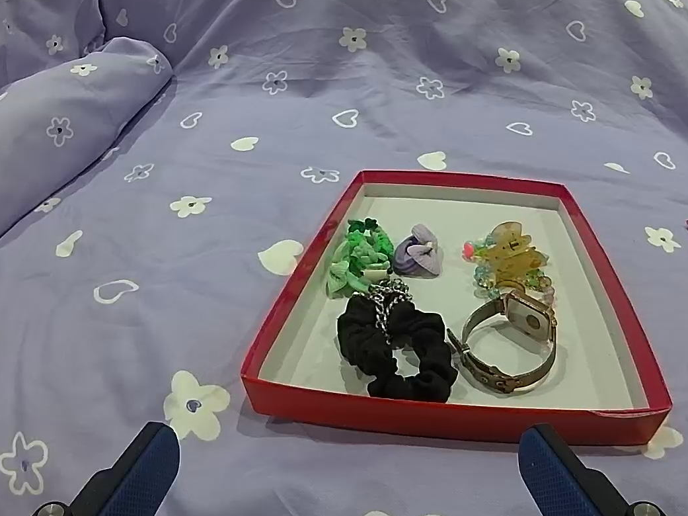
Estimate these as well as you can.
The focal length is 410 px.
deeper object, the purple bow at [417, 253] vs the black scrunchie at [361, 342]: purple bow
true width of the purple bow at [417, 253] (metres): 0.035
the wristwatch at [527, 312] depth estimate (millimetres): 224
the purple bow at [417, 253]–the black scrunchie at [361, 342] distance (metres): 0.107
